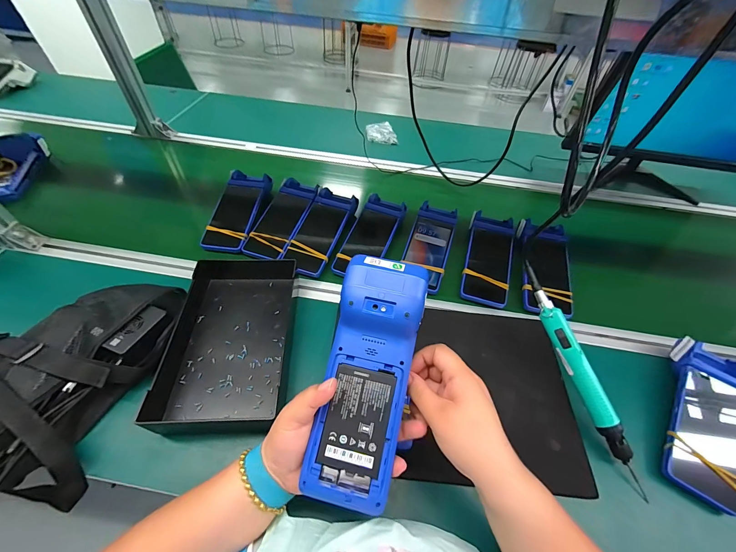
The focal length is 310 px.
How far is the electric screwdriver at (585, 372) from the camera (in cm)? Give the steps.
Edge pixels: (524, 265), (647, 500)
Physical span across the view ≈ 36.0 cm
Span in pixels = √((647 - 524)² + (500 - 265)²) = 265 px
Distance = focal length · physical span / span in pixels = 310 · 36.0 / 265 = 42.1 cm
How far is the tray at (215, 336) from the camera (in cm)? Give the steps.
Edge pixels: (215, 260), (215, 432)
Physical span across the view ≈ 26.0 cm
Span in pixels = 432 - 260 = 172 px
Distance = focal length · physical span / span in pixels = 310 · 26.0 / 172 = 46.9 cm
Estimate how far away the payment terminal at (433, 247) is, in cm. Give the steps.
Edge pixels: (453, 210), (429, 294)
Physical span across the view ≈ 17.4 cm
Span in pixels = √((453 - 429)² + (294 - 210)²) = 87 px
Distance = focal length · physical span / span in pixels = 310 · 17.4 / 87 = 62.0 cm
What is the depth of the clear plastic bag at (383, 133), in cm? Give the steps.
Edge pixels: (365, 134), (396, 134)
Physical span across the view ≈ 9.2 cm
Span in pixels = 396 - 365 = 31 px
Distance = focal length · physical span / span in pixels = 310 · 9.2 / 31 = 92.0 cm
